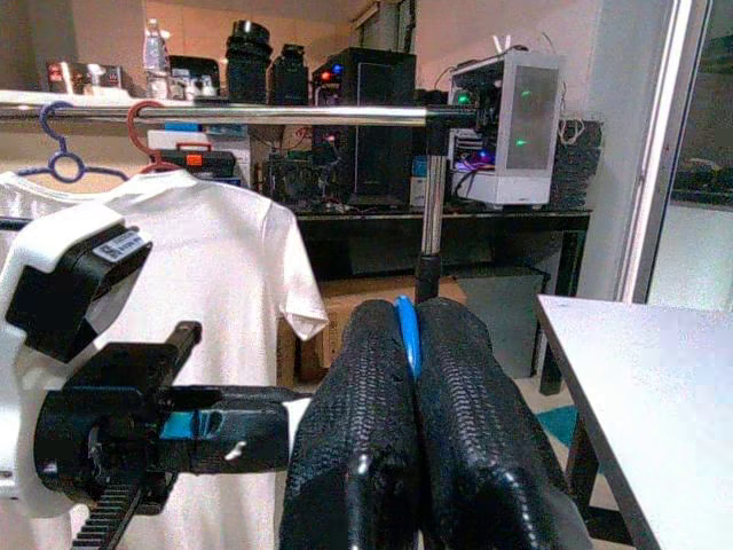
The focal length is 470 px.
Of the white t-shirt at (206, 264) and the blue hook at (407, 334), nearest the camera position is the blue hook.
The white t-shirt at (206, 264) and the surface at (415, 401) sit about 26.2 inches from each other.
In this photo, of the surface at (143, 457) and the surface at (198, 249), the one closer to the camera is the surface at (143, 457).
Measured from the camera, the surface at (33, 202) is 24.9 inches away.
The camera is separated from the surface at (699, 49) by 54.6 inches.
In camera coordinates, the surface at (86, 256) has a depth of 5.9 inches.
